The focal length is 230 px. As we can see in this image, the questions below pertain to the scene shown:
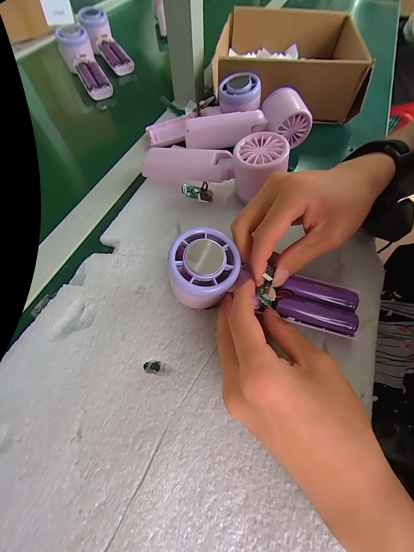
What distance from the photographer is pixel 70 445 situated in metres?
0.162

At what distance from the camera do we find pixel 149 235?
0.250m

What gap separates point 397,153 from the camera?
210mm

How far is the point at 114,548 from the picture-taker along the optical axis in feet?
0.451

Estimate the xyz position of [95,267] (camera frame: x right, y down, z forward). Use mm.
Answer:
(-112, -8, 229)

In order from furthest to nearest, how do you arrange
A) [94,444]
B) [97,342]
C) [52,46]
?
[52,46] > [97,342] > [94,444]

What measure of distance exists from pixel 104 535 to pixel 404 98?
1.466 m

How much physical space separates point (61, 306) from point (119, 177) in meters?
0.189

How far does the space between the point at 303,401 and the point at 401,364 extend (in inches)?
8.57

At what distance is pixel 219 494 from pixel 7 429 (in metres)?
0.155

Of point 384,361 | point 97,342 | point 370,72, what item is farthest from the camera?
point 370,72

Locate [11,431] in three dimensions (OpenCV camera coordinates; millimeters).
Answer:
(-139, 111, 164)

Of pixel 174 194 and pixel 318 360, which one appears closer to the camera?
pixel 318 360

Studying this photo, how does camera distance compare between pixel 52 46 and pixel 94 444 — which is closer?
pixel 94 444

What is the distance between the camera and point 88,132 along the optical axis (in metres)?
0.709

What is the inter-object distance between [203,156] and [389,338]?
1.015 feet

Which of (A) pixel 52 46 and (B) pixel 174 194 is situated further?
(A) pixel 52 46

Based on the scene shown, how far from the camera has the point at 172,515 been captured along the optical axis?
5.71 inches

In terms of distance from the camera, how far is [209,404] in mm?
175

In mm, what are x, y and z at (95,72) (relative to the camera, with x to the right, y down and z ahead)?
(-199, -364, 410)

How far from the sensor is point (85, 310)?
8.29 inches

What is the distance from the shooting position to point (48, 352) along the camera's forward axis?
0.192m

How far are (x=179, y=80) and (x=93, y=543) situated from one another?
1.709ft
